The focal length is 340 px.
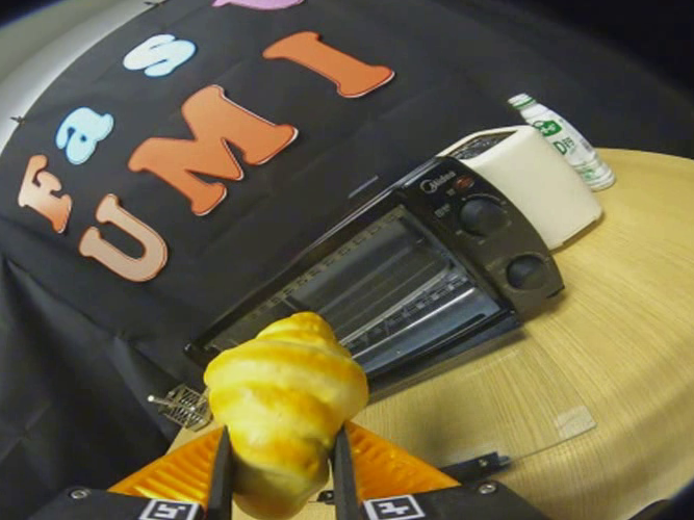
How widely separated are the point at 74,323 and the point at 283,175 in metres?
1.00

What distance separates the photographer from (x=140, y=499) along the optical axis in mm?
52

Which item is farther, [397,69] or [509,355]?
[397,69]

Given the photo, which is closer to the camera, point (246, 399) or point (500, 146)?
point (246, 399)

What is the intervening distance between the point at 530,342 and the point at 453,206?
0.15 metres

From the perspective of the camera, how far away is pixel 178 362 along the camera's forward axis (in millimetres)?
1068

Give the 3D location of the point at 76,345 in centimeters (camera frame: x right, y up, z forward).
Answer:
(-98.8, -33.1, 92.4)

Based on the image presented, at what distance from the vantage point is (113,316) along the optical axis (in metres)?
0.98

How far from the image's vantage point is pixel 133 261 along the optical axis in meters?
0.89

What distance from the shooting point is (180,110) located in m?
0.71

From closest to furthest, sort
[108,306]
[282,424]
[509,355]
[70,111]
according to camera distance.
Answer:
[282,424] → [509,355] → [70,111] → [108,306]

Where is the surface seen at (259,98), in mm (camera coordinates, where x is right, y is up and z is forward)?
(-181, 450, 707)

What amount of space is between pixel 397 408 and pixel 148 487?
280mm

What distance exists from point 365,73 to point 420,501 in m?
0.84

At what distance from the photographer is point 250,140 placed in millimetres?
753

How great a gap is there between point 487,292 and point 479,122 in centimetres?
63.0

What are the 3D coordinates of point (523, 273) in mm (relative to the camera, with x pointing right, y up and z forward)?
(161, -7, 278)

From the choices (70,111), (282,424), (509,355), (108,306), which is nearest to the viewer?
(282,424)

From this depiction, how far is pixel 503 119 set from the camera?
28.01 inches

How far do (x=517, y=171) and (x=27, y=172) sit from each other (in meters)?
1.31

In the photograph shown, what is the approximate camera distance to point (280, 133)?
2.453ft

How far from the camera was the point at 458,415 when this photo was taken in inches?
9.65

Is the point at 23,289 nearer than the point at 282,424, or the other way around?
the point at 282,424
